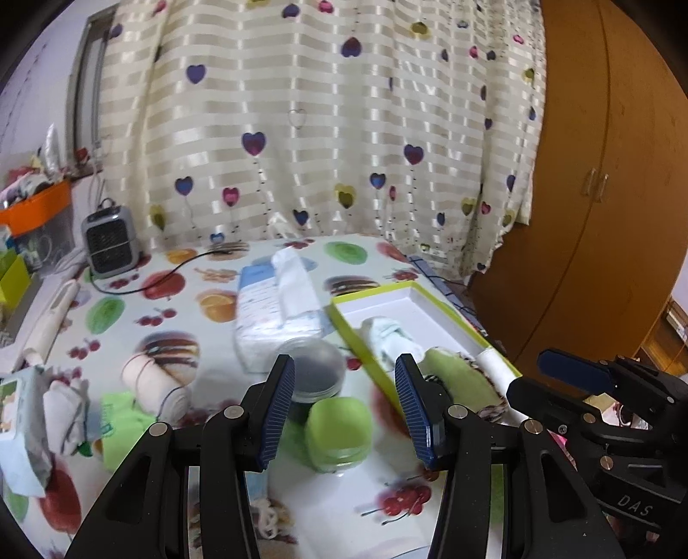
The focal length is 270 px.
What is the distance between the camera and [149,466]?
49 millimetres

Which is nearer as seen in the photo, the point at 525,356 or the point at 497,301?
the point at 525,356

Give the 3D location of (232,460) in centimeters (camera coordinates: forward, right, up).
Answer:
(5.5, -2.9, -4.4)

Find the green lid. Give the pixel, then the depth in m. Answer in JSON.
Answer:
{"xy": [340, 430], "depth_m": 0.178}

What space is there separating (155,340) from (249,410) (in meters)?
0.304

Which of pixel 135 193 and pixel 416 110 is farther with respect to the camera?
pixel 416 110

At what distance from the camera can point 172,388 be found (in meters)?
0.200

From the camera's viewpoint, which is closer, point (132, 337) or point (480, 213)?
point (132, 337)

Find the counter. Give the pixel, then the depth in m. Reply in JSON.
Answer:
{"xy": [129, 327], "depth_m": 0.295}

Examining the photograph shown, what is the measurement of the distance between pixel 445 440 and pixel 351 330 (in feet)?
0.821

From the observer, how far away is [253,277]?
322mm

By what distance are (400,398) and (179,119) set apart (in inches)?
25.85

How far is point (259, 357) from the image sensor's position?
0.261 metres

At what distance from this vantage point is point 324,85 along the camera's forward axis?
498 mm

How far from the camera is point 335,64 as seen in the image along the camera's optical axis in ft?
1.543

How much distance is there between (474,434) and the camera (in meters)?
0.064

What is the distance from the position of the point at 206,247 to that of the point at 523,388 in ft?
1.905

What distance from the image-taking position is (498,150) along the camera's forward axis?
2.323 ft

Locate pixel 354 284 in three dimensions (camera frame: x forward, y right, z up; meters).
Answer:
(0.459, 0.018, 0.014)
